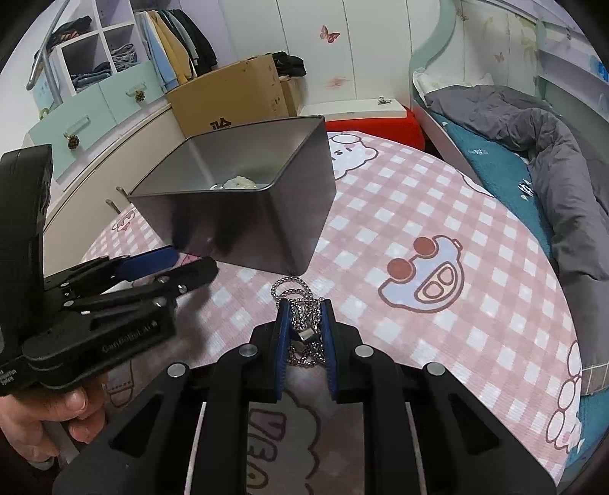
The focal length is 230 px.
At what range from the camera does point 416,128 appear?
1.110 metres

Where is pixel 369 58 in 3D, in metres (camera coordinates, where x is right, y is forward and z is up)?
(0.419, 1.087, 1.206)

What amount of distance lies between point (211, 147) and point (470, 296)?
0.236 m

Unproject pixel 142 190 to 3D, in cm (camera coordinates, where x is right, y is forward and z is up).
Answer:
(-13.4, 15.8, 4.8)

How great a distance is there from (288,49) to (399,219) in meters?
1.569

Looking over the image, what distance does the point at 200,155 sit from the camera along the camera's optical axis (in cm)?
20.3

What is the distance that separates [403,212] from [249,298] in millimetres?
126

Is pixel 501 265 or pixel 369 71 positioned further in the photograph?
pixel 369 71

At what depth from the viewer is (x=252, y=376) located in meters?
0.065

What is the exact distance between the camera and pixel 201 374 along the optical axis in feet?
0.214

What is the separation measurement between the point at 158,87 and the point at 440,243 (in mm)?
1327

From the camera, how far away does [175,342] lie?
0.439 ft

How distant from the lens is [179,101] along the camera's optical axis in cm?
78.6

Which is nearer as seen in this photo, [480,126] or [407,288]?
[407,288]

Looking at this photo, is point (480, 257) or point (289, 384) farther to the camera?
point (480, 257)

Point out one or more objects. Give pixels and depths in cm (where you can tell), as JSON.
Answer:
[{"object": "silver ball-chain necklace", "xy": [301, 305]}, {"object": "grey rectangular metal tin", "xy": [244, 225], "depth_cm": 12.1}]

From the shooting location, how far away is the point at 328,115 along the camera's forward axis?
3.947 ft

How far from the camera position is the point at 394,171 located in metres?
0.196
